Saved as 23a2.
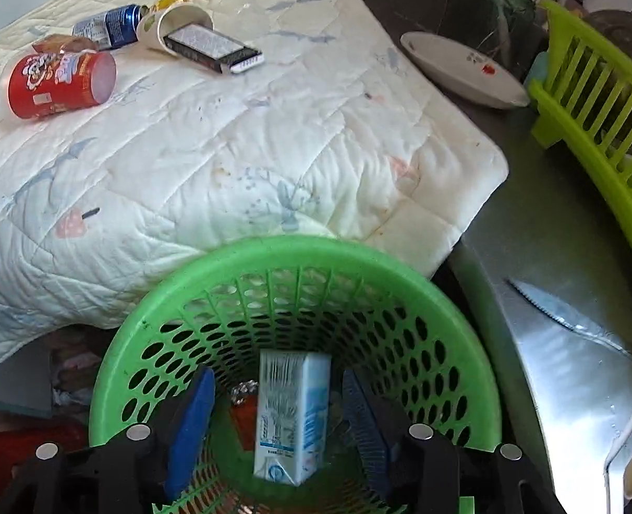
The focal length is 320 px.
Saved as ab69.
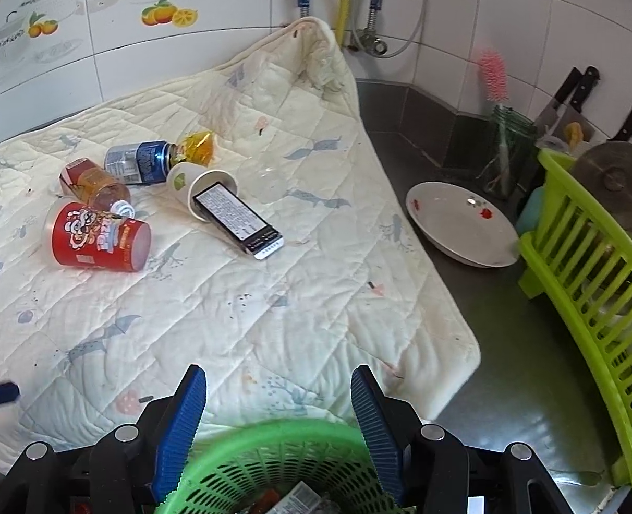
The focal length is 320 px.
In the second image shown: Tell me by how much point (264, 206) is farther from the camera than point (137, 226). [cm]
12.3 cm
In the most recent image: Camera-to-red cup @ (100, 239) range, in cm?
28.1 cm
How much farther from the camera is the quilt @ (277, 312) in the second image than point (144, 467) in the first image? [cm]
25.0 cm
